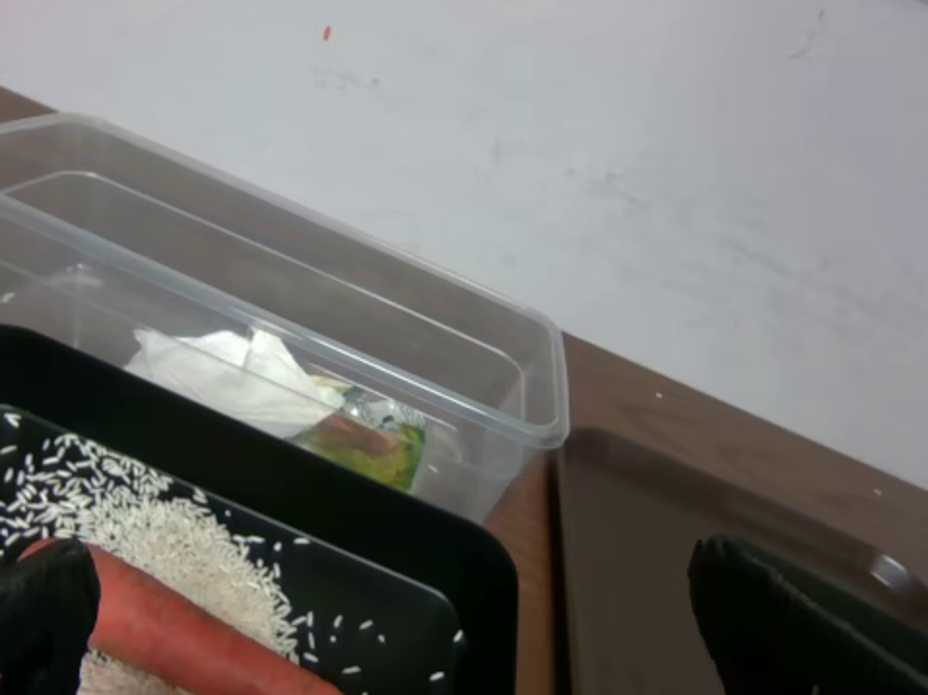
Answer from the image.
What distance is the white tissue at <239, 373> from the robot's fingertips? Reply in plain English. The gap from the gripper tips to the white tissue at <239, 373> is around 22.3 centimetres.
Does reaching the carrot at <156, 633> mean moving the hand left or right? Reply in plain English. The carrot at <156, 633> is positioned to the gripper's left.
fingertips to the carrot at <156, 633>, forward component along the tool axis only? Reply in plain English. In the gripper's forward direction, the gap from the tips to the carrot at <156, 633> measures 7.7 centimetres.
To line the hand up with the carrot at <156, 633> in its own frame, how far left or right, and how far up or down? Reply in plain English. To line the gripper up with the carrot at <156, 633> in its own frame, it should move 8.0 centimetres left and 10.9 centimetres down.
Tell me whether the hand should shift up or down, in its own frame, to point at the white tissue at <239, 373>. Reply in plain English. To aim directly at the white tissue at <239, 373>, the end effector must shift, in its own frame, down.
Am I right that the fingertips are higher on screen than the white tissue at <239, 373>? No.
